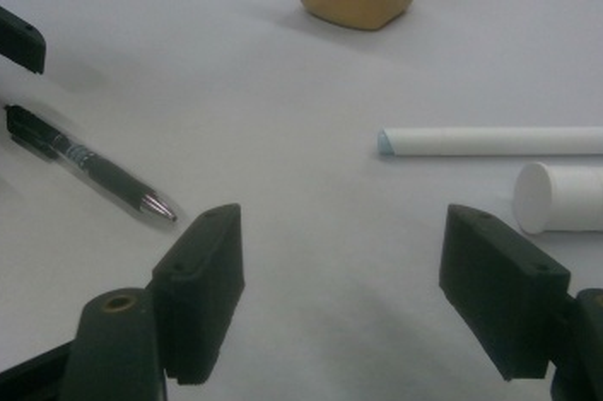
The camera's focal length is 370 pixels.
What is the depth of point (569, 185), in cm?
13.0
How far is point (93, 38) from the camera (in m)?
0.281
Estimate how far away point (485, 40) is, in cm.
24.3
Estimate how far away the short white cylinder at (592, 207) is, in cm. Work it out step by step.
True size ≈ 2.3 cm
Edges: (592, 168), (592, 229)
Size in pixels = 229 − 168 = 61 px
Distance from the camera = focal length × true size ÷ size in pixels = 370 × 2.3 ÷ 61 = 14.0 cm
